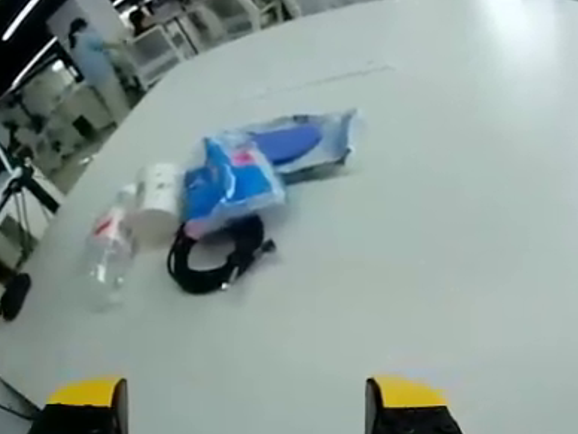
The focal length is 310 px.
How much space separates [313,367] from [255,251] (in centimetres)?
12.0

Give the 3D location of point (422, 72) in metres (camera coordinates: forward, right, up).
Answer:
(0.436, 0.220, 0.231)

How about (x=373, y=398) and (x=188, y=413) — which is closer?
(x=373, y=398)

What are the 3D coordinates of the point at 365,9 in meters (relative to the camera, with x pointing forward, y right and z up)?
(0.792, 0.257, 0.628)

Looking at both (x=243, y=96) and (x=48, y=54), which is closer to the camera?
(x=243, y=96)

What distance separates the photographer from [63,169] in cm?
352.0

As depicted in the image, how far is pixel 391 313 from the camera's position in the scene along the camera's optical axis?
220 mm

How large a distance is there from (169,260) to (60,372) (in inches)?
8.16

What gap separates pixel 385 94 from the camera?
0.422 m

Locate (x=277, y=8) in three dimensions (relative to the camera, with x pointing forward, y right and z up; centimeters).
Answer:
(250.6, -2.7, 196.8)

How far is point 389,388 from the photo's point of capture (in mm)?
92

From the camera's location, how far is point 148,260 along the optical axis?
0.353 m

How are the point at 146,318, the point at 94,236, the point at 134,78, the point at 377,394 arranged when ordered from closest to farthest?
the point at 377,394
the point at 146,318
the point at 94,236
the point at 134,78

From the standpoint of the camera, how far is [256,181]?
0.327m

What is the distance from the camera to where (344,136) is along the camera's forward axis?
344mm

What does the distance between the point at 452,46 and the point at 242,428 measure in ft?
2.138

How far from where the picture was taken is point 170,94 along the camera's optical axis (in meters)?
0.809

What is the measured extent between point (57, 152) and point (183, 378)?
502.9 cm

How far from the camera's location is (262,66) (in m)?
0.676

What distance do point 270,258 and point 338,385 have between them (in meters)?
0.136

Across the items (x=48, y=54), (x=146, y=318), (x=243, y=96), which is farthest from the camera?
(x=48, y=54)

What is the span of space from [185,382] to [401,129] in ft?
1.172

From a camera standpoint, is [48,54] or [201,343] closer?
[201,343]
